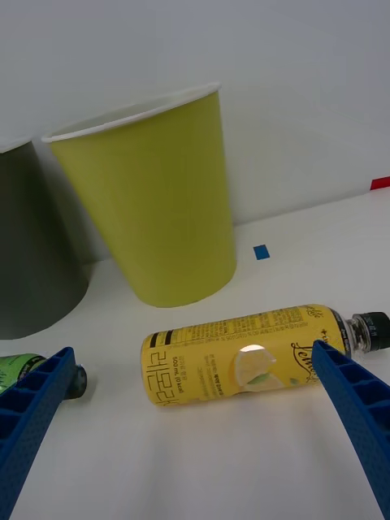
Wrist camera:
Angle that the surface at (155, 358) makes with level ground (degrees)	28°
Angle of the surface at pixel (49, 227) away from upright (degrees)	7°
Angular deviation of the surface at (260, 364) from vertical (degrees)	29°
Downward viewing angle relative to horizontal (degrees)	30°
